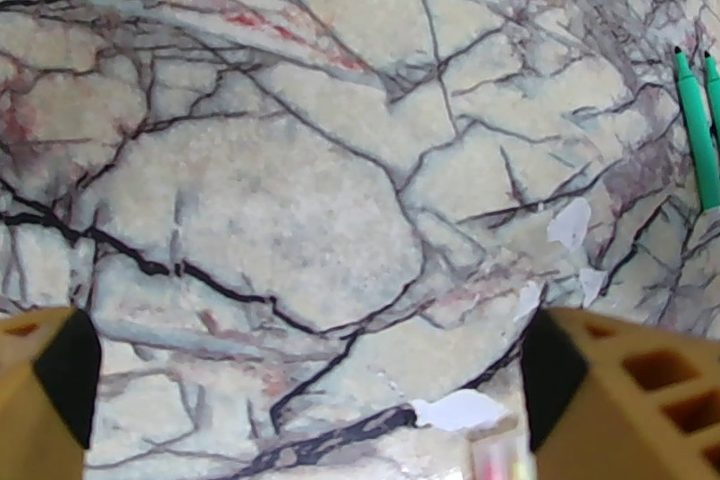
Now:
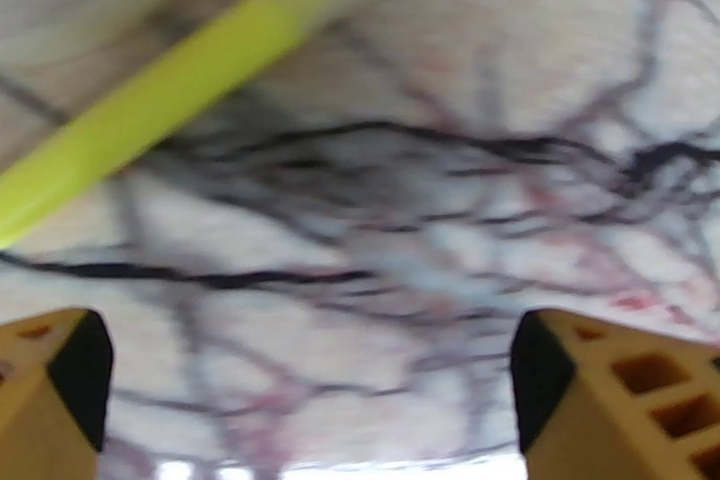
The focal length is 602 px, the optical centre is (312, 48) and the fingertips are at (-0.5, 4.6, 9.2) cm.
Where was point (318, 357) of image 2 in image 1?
[40, 51]
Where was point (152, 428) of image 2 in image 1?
out of view
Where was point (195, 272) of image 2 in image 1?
out of view
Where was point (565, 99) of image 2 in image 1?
out of view
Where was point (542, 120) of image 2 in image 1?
out of view
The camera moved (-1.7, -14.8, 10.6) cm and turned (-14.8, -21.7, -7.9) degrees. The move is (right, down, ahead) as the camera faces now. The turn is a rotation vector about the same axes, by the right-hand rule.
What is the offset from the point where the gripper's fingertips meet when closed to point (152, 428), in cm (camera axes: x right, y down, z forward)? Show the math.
Match in image 1: out of view, so can't triangulate
Estimated depth ≈ 13.3 cm
Right of the camera ≈ -4.4 cm
Down from the camera ≈ 10.4 cm
Offset = (right, down, depth) - fingertips = (-4.4, 10.4, 13.3) - (-0.5, 4.6, 9.2) = (-3.9, 5.8, 4.1) cm
Between the fingers? no
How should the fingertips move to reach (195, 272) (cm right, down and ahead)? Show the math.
Match in image 1: out of view, so can't triangulate
Estimated depth ≈ 13.9 cm
Right of the camera ≈ -2.9 cm
Down from the camera ≈ 5.5 cm
Offset = (right, down, depth) - fingertips = (-2.9, 5.5, 13.9) - (-0.5, 4.6, 9.2) = (-2.4, 0.9, 4.7) cm
Between the fingers? no
